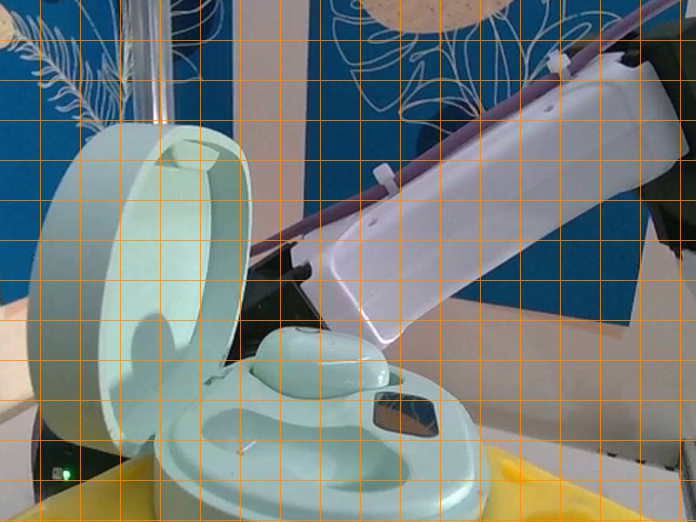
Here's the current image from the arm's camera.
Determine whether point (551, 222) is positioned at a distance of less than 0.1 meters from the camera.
no
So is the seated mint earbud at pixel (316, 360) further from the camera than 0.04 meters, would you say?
yes
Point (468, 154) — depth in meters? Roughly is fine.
0.28 meters
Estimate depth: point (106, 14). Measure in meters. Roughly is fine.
0.77 meters
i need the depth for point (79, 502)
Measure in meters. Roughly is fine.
0.08 meters
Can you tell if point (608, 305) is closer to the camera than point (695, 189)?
no
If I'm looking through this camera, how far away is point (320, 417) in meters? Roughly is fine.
0.09 meters
